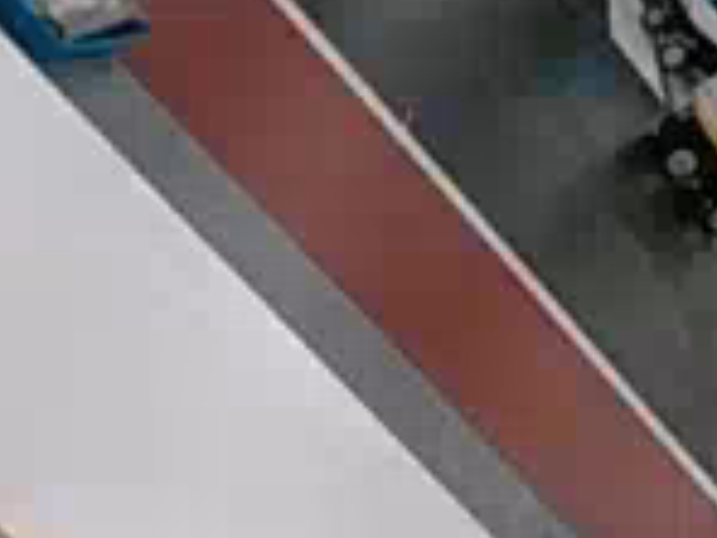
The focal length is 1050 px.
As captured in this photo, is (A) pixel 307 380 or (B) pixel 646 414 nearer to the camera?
(A) pixel 307 380

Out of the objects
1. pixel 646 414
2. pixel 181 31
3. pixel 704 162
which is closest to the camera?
pixel 181 31

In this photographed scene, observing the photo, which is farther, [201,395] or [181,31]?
[181,31]

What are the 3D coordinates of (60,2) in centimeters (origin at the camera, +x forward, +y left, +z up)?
(185.4, 53.0, 47.0)

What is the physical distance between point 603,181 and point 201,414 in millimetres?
4302

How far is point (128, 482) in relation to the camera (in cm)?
32.3

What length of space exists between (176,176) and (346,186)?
2.116ft

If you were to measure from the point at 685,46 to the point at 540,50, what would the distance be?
2.706 metres

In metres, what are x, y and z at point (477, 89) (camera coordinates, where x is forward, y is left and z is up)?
(3.866, -0.407, 0.629)

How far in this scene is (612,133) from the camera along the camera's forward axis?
515.3 centimetres

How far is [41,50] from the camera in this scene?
72.92 inches

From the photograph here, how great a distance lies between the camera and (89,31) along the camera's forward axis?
74.31 inches

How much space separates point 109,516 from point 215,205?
1.755 meters

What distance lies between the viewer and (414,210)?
279.1 centimetres

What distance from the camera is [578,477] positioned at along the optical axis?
2.668m

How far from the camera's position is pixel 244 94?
2.414m

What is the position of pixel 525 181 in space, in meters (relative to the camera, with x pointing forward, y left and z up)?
(3.707, -0.557, 0.290)

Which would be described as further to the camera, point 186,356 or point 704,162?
point 704,162

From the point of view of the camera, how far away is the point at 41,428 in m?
0.307

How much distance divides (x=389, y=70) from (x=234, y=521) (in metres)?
2.987

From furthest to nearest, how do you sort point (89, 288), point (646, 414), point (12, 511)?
point (646, 414) > point (89, 288) > point (12, 511)

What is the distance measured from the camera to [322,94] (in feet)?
9.045

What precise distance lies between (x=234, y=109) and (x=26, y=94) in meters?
1.973
